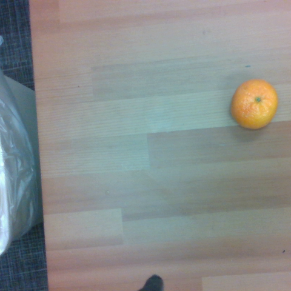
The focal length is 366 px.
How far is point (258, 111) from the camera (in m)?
0.393
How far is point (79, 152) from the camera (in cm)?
43.8
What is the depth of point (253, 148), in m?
0.434
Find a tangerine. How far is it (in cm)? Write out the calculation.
Location: (254, 104)
Opposite edges: (254, 79), (254, 129)
Size in the image = 129 - 79 = 50 px
Physical size ≈ 5.4 cm
Depth = focal length * physical size / size in the image = 366 * 5.4 / 50 = 39.5 cm
